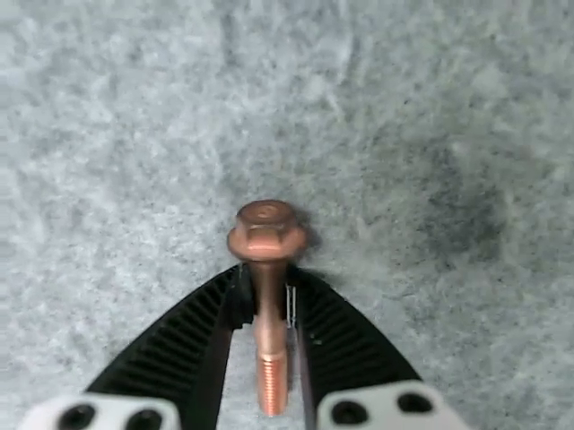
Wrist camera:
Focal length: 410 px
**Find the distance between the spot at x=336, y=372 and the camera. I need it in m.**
approximately 0.08 m

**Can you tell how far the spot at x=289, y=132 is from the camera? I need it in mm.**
approximately 100 mm

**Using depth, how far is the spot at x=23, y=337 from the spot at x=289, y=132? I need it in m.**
approximately 0.10 m

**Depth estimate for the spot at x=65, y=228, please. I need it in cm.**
approximately 11 cm

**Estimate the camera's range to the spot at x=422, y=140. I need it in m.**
approximately 0.10 m

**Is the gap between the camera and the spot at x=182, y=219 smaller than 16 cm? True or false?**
true

